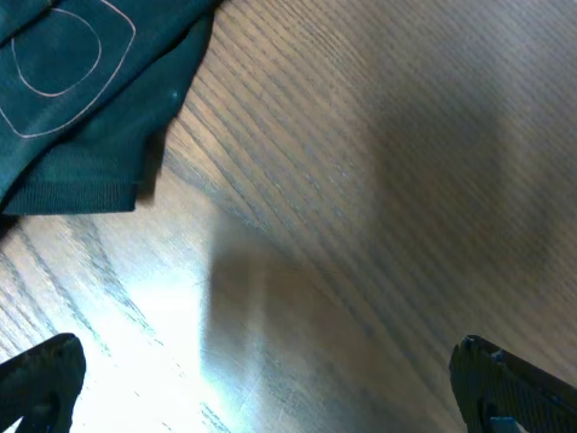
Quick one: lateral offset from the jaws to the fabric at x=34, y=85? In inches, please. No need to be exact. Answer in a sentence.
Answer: The lateral move that lines the hand up with the fabric at x=34, y=85 is 4 inches to the left.
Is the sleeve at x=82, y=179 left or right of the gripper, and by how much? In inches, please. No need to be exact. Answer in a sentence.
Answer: Measured left/right from the fingertips, the sleeve at x=82, y=179 sits 3 inches to the left.
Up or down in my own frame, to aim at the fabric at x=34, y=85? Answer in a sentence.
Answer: To line up on the fabric at x=34, y=85, the camera view shows the gripper should go up.
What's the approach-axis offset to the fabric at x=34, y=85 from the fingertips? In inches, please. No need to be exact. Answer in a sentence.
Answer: The axial distance from the jaws to the fabric at x=34, y=85 is 4 inches.
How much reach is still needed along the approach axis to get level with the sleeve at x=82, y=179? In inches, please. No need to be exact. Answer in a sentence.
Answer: The approach-axis offset between the TCP and the sleeve at x=82, y=179 is 3 inches.
